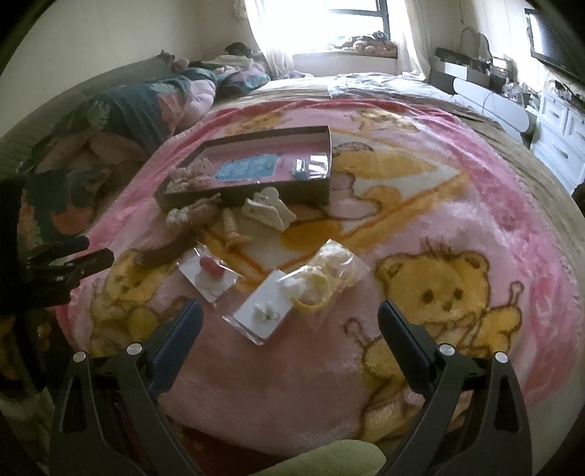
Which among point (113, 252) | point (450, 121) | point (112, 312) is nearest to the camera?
point (112, 312)

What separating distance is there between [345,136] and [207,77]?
1.03 metres

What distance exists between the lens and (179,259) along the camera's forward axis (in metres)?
0.26

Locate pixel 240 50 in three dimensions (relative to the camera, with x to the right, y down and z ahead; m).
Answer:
(-0.598, -2.271, 1.916)

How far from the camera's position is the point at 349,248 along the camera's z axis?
0.24m

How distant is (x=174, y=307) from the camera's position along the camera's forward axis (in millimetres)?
210

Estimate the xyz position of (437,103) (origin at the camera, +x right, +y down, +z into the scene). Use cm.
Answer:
(59.8, -55.3, 63.5)

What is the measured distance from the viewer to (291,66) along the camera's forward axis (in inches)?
83.57

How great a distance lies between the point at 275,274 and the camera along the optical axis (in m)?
0.22

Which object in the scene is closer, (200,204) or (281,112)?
(200,204)

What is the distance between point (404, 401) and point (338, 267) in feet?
0.45

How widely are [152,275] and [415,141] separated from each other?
1.841ft

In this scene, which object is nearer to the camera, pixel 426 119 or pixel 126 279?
pixel 126 279

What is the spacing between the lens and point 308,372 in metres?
0.16

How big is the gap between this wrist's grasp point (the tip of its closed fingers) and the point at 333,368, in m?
0.08

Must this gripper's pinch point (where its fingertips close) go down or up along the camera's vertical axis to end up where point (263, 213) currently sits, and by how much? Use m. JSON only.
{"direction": "up", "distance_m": 0.071}

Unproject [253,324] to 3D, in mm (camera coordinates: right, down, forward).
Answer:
(-31, 72, 180)

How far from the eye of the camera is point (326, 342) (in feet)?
0.57

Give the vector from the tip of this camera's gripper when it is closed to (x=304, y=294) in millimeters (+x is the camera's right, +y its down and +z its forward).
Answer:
(12, 11, 65)

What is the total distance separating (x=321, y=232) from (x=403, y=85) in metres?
1.36

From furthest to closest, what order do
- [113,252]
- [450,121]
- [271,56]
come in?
[271,56], [450,121], [113,252]

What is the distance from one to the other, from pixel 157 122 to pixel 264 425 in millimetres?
760

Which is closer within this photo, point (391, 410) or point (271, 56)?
point (391, 410)

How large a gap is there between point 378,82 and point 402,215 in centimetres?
126.1

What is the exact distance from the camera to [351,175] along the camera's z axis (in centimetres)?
34.9

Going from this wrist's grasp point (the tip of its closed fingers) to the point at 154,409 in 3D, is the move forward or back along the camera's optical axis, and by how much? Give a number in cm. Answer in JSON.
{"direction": "back", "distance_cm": 8.8}

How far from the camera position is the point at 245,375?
6.45 inches
